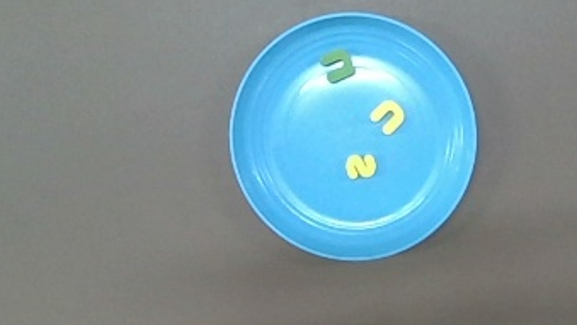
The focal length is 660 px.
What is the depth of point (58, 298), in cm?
58.1
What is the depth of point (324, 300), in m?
0.582
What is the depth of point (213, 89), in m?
0.542
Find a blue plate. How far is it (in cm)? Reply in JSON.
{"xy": [353, 186], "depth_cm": 55.2}
